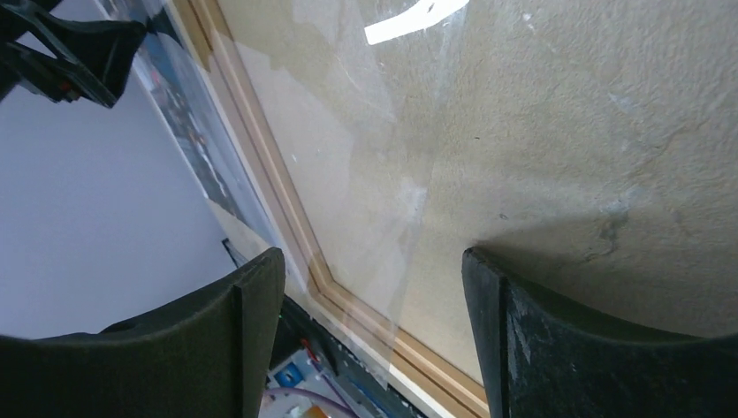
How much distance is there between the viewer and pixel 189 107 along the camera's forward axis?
15.55 inches

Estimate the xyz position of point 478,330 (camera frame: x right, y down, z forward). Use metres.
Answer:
(0.037, 0.041, 0.128)

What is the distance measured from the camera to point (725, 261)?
0.078 meters

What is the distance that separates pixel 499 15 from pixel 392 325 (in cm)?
20.6

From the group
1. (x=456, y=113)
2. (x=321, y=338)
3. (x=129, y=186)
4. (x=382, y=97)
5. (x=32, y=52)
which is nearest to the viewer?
(x=456, y=113)

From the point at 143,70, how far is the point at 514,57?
535 mm

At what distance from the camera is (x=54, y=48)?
0.283 m

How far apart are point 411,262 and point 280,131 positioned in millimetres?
116

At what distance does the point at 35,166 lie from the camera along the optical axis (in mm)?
568

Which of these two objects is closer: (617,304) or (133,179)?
(617,304)

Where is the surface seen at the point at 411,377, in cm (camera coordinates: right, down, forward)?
(2.8, 11.0, 24.6)

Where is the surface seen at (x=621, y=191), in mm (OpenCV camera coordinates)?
(60, -4, 89)

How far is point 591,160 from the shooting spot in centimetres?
9.1

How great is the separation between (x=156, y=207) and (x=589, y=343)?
73.2 centimetres

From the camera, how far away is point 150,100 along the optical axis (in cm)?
58.8

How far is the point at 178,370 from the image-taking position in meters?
0.070

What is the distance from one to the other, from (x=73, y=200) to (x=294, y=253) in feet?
1.583

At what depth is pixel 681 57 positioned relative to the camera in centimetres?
6.8

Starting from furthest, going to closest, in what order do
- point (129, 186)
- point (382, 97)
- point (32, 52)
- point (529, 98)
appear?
1. point (129, 186)
2. point (32, 52)
3. point (382, 97)
4. point (529, 98)

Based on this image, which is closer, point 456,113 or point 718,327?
point 718,327

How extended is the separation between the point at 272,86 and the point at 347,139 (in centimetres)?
6.6

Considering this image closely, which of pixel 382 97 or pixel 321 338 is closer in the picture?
pixel 382 97

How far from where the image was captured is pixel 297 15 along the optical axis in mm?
159
